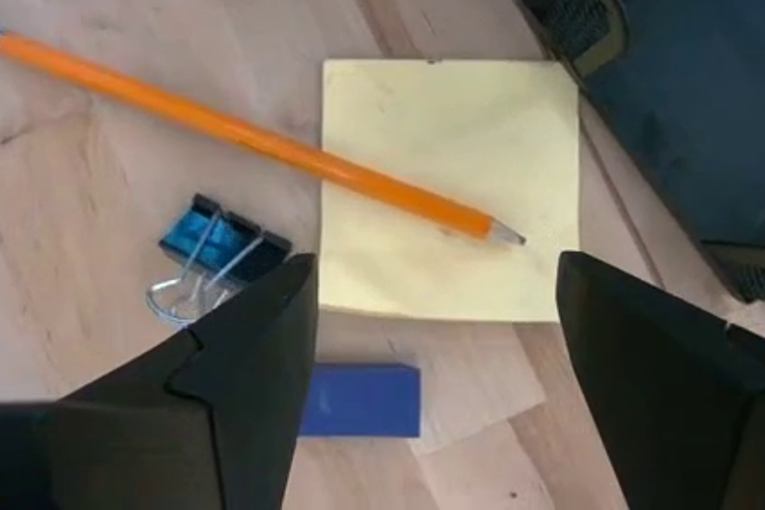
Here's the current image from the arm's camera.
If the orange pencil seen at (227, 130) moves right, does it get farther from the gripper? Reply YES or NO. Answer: NO
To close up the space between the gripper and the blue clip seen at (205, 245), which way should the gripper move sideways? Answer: Left
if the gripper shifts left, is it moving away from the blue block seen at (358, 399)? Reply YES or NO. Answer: NO
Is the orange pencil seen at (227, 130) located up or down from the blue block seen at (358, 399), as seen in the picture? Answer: Up
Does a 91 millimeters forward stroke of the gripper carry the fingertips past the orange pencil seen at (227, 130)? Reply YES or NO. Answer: YES
